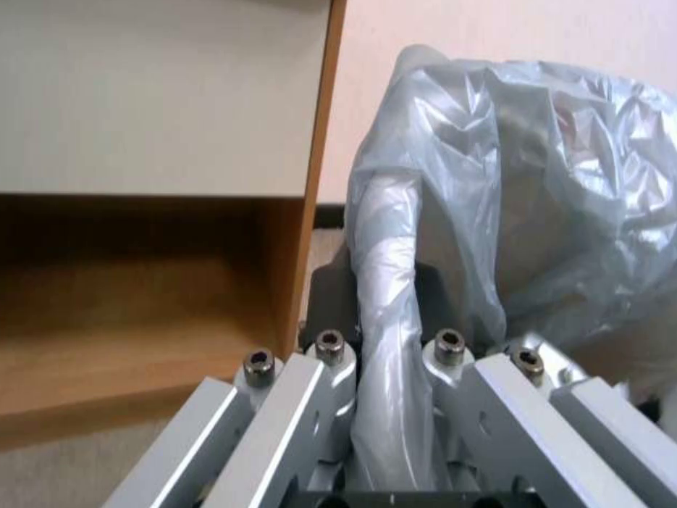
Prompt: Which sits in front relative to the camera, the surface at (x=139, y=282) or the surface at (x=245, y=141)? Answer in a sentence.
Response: The nearer one is the surface at (x=245, y=141).

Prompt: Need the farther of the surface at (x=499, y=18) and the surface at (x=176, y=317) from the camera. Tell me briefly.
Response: The surface at (x=499, y=18), I'd say.

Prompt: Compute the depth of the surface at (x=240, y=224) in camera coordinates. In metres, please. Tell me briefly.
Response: Roughly 0.674 metres.

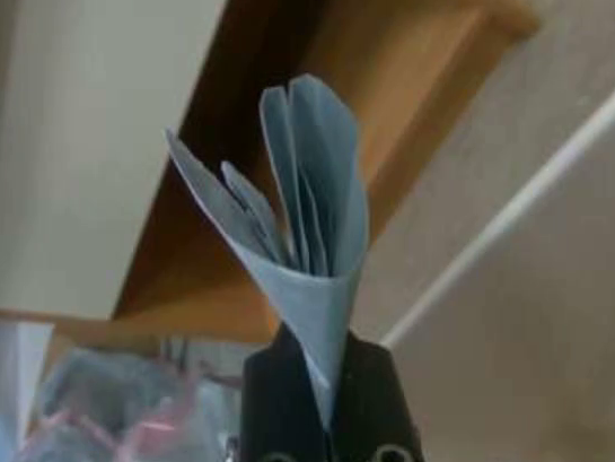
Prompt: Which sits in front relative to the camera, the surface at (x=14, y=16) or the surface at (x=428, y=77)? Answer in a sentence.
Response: The nearer one is the surface at (x=14, y=16).

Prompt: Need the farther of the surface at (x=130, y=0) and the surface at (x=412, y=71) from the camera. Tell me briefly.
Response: The surface at (x=412, y=71), I'd say.

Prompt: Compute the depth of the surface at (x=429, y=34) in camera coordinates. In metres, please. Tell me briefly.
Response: Roughly 0.540 metres.

